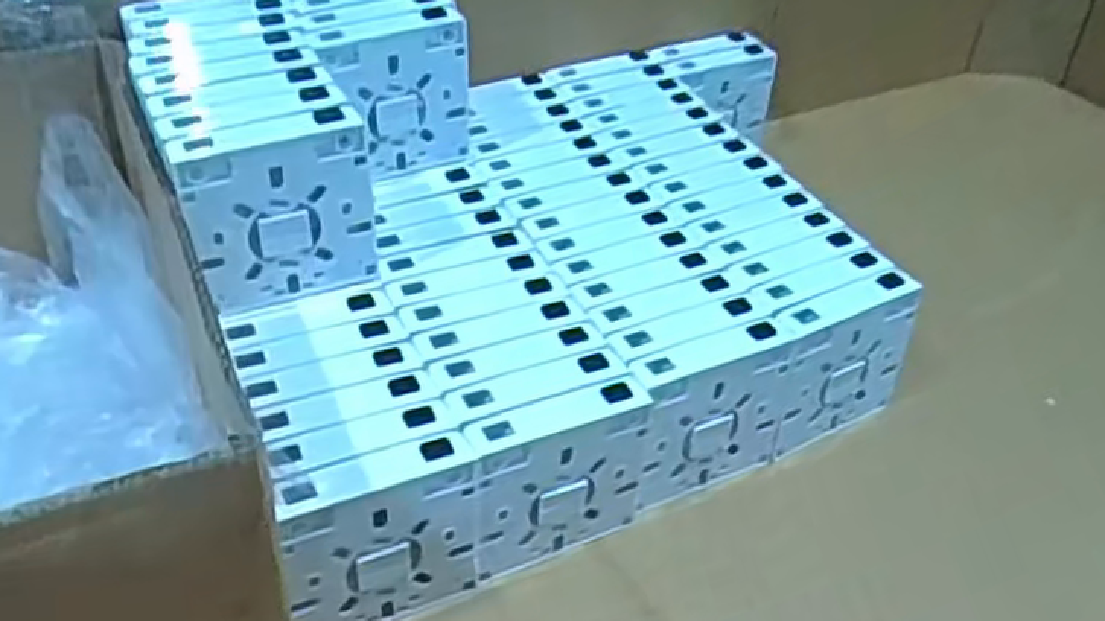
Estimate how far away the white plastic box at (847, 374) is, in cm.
55.6
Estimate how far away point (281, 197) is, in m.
0.481
